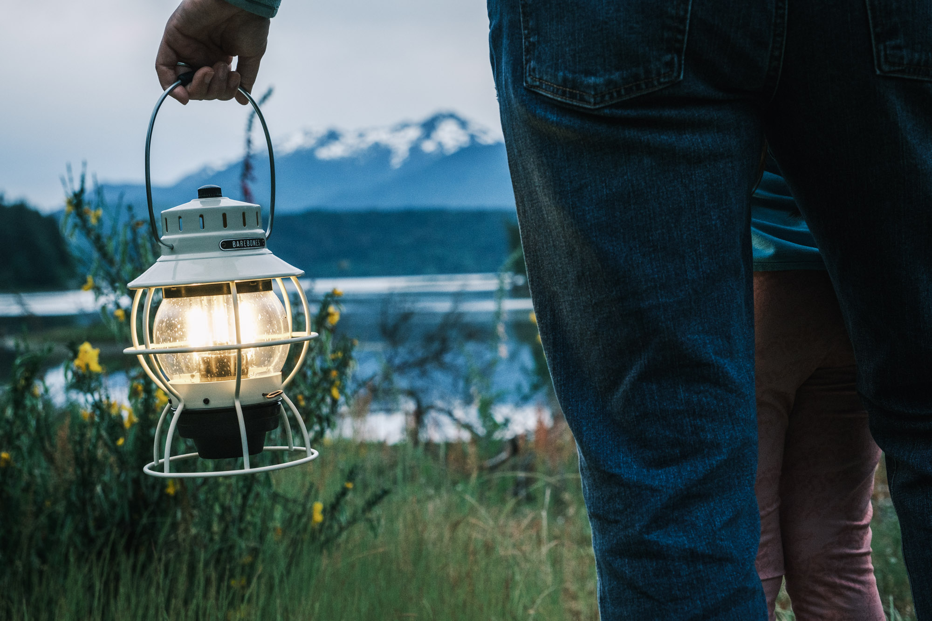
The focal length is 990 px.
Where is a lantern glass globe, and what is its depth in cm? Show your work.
Location: (220, 329)
Opposite edges: (152, 334), (289, 329)
Apparent span = √((289 - 152)² + (334 - 329)²) = 137 px
Physical span ≈ 11.5 cm
Depth = focal length × physical span / apparent span = 990 × 11.5 / 137 = 83.1 cm
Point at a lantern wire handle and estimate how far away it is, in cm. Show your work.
Location: (154, 113)
Opposite edges: (160, 96), (266, 238)
Apparent span = √((266 - 160)² + (238 - 96)²) = 177 px
Physical span ≈ 15.0 cm
Depth = focal length × physical span / apparent span = 990 × 15.0 / 177 = 83.9 cm
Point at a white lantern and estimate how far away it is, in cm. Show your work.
Location: (219, 329)
Opposite edges: (191, 75), (230, 472)
Apparent span = √((230 - 191)² + (472 - 75)²) = 399 px
Physical span ≈ 32.6 cm
Depth = focal length × physical span / apparent span = 990 × 32.6 / 399 = 80.9 cm
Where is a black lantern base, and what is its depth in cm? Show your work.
Location: (226, 429)
Opposite edges: (179, 434), (277, 421)
Apparent span = √((277 - 179)² + (434 - 421)²) = 99 px
Physical span ≈ 8.1 cm
Depth = focal length × physical span / apparent span = 990 × 8.1 / 99 = 81.0 cm
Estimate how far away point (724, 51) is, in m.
0.628
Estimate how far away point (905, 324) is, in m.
0.666
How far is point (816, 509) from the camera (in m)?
0.950
